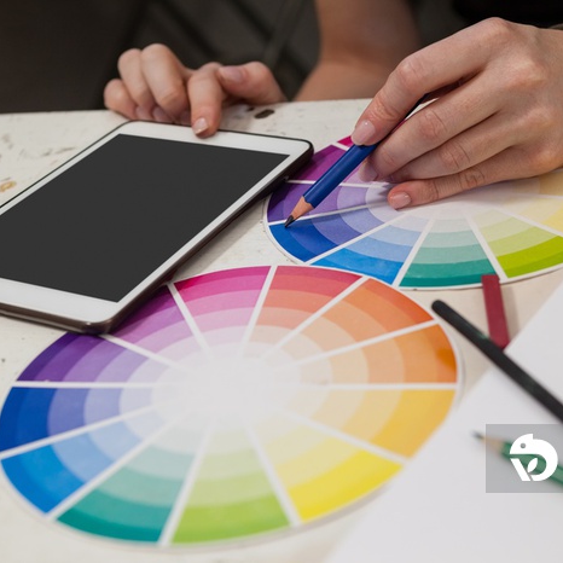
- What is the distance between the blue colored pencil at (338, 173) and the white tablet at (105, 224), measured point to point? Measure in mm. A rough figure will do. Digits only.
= 127
